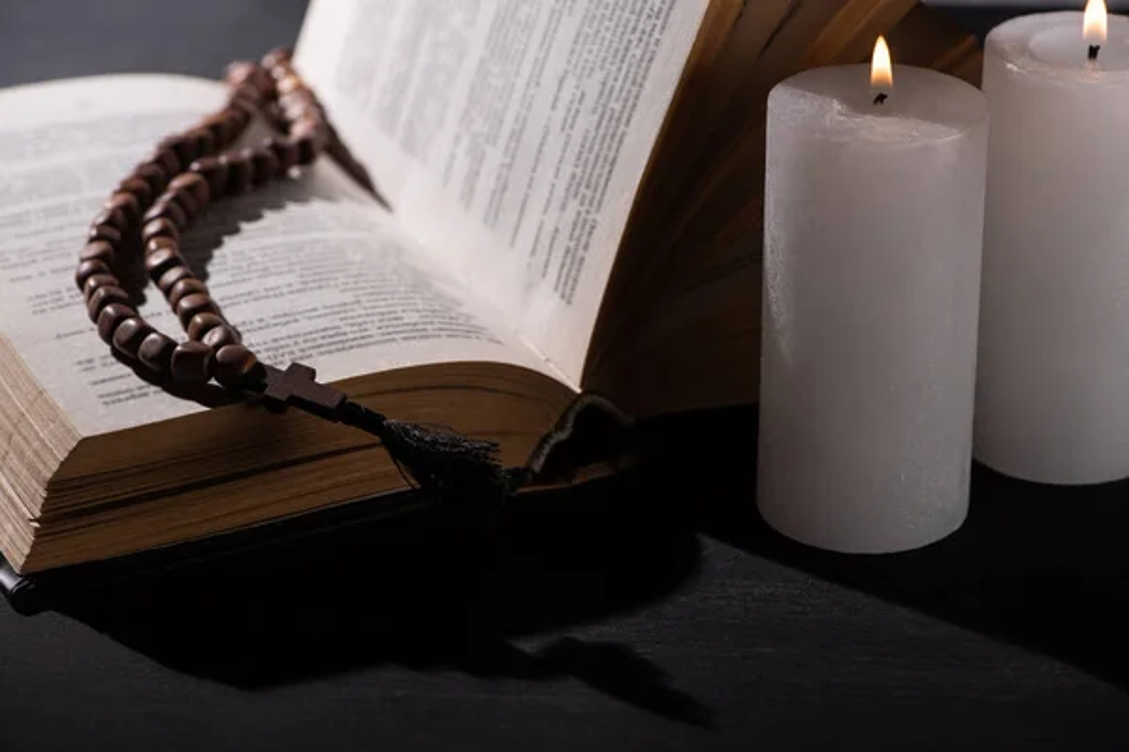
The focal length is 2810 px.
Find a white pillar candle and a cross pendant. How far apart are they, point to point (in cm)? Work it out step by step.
White pillar candle: pixel (872, 307), depth ≈ 77.6 cm
Cross pendant: pixel (302, 391), depth ≈ 79.4 cm
Difference in the image plane ≈ 16.1 cm
Depth difference = 79.4 − 77.6 = 1.8 cm
Distance = √(difference in the image plane² + depth difference²) = √(16.1² + 1.8²) = 16.2 cm
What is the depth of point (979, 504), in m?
0.827
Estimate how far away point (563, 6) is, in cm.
89.5
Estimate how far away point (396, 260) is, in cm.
91.6
